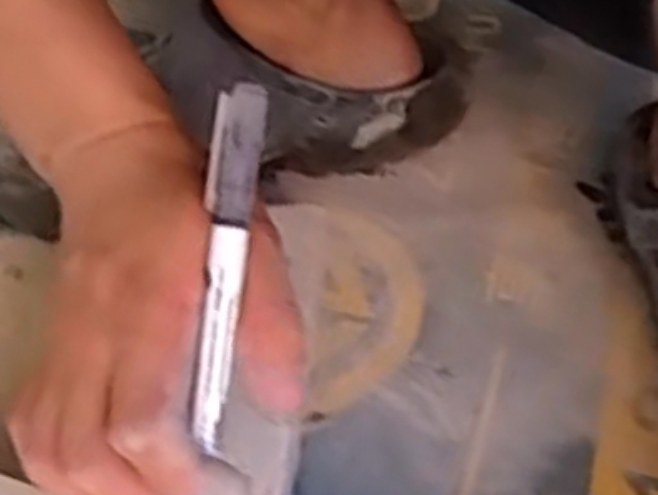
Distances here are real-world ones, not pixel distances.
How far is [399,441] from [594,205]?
0.184 meters

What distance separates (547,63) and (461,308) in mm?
212

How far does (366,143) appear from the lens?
572mm

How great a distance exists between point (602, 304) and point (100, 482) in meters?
0.270

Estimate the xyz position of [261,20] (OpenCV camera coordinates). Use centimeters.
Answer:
(-3.4, -11.4, 53.5)

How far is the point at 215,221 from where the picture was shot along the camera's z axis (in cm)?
34.5

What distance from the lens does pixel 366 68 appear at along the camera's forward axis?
0.563 metres

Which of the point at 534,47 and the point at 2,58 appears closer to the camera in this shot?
the point at 2,58

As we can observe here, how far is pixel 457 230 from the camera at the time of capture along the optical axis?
0.555 metres

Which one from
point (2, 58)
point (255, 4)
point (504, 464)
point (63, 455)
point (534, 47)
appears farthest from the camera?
point (534, 47)

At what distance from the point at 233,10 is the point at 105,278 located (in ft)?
0.750

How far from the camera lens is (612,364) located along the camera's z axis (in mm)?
480

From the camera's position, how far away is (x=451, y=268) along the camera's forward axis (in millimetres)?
532

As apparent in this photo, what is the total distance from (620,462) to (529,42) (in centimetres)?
30.7

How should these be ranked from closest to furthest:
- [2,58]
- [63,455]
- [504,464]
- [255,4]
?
[63,455] < [2,58] < [504,464] < [255,4]

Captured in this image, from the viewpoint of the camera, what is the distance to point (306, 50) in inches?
21.38

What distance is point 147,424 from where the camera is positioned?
31.4cm

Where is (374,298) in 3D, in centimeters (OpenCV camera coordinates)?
(2.2, 2.5, 51.5)

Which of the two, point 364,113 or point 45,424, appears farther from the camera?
point 364,113

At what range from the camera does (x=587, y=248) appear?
1.742ft

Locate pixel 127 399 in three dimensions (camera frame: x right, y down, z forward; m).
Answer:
(-0.062, 0.046, 0.321)

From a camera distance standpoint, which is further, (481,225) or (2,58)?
(481,225)

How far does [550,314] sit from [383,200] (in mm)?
119
